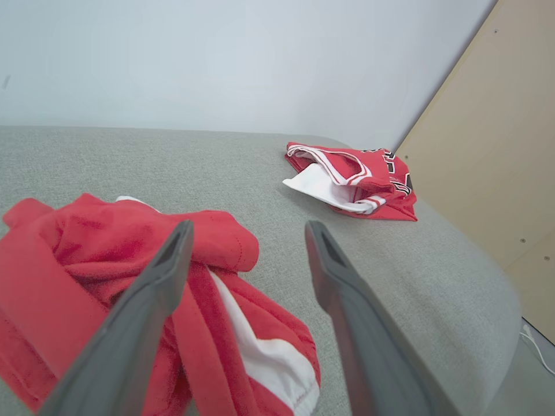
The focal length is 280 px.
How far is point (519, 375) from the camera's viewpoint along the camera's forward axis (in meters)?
0.787

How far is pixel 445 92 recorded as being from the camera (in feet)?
3.381

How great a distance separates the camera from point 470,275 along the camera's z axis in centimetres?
42.5

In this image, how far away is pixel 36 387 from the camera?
120mm

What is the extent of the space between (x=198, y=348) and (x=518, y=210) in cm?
119.6

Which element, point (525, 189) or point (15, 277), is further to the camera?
point (525, 189)

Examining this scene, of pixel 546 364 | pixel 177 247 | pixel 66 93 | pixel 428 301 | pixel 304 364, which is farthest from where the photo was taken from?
pixel 546 364

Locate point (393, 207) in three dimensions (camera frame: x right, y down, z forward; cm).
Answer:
(17.8, -0.1, 44.7)

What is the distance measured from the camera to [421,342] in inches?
11.09

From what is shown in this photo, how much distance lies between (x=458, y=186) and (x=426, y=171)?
0.119 m

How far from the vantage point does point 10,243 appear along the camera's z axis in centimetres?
10.7

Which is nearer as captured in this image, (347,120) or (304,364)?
(304,364)

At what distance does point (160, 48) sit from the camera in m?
0.438

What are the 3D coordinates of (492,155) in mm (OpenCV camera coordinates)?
(712, -174, 982)

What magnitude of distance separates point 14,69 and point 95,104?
0.110 metres

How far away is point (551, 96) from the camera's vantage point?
86.0cm

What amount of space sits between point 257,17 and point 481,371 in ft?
2.016

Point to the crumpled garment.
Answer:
[78,249]
